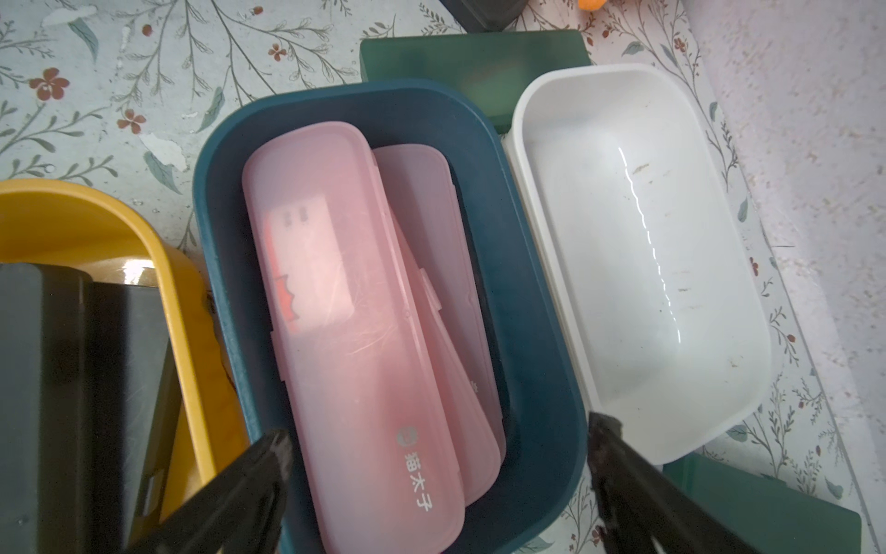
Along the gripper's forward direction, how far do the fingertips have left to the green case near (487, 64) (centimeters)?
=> 23.9
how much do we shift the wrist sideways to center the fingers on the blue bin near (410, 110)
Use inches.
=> left by 0.8
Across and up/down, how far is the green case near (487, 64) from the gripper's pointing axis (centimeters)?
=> right by 3.7, up by 11.6
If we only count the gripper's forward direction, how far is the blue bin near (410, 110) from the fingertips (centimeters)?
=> 15.5
